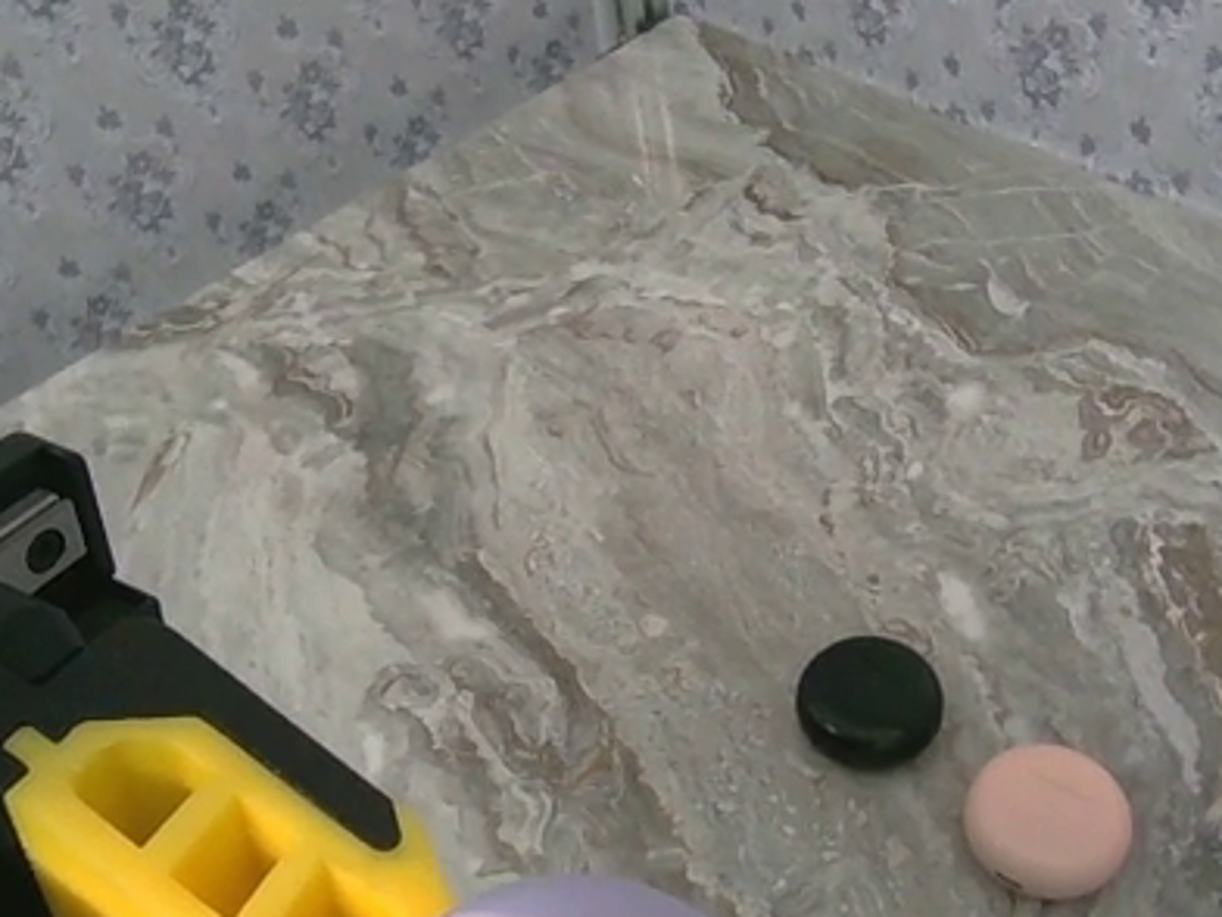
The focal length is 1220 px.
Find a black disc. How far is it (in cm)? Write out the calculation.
Pixel: (871, 693)
Endpoints: (796, 703), (942, 703)
Span in pixels = 942 - 796 = 146 px
Actual span: about 4.8 cm
Distance = focal length * actual span / span in pixels = 1220 * 4.8 / 146 = 40.1 cm
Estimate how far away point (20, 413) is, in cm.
62.5
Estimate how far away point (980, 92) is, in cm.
65.8
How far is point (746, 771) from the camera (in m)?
0.421
